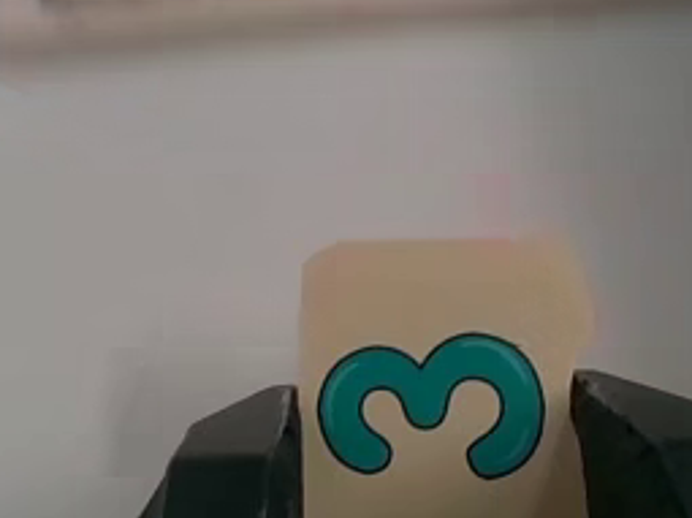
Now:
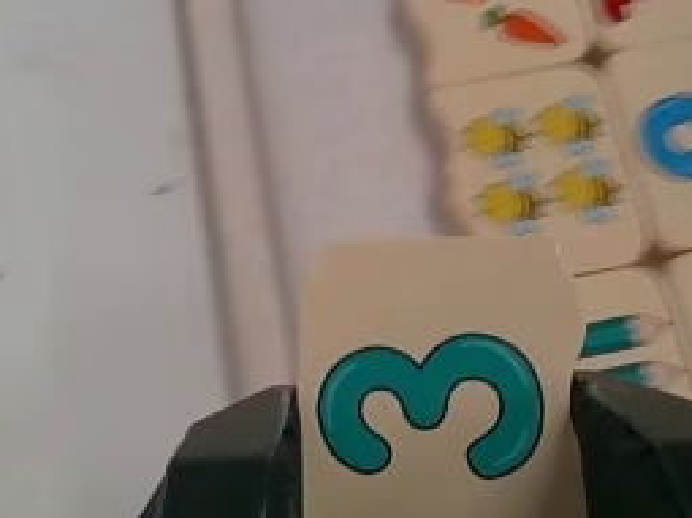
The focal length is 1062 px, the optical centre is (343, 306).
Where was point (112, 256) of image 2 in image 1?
out of view
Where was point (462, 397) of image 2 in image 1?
moved
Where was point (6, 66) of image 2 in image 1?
out of view
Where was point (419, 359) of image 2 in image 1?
moved
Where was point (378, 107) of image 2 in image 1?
out of view
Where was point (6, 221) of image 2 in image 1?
out of view
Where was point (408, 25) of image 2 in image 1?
out of view
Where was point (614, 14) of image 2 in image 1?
out of view
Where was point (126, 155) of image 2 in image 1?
out of view
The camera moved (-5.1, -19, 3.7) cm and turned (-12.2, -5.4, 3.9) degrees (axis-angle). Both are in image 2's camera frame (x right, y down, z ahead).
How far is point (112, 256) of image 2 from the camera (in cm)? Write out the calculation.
In image 1: out of view, so can't triangulate
Depth: about 17.8 cm
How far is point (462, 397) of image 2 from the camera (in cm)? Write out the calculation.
In image 1: it moved, so can't triangulate
Depth: about 10.0 cm
